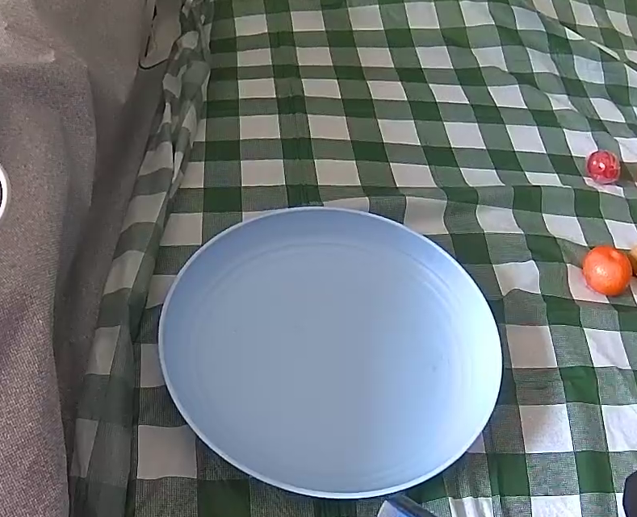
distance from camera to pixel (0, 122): 28.1cm.
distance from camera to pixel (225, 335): 34.4cm.
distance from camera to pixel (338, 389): 33.4cm.
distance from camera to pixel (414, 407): 32.6cm.
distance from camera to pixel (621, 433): 33.7cm.
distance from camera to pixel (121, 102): 42.0cm.
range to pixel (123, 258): 35.8cm.
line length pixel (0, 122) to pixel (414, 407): 27.3cm.
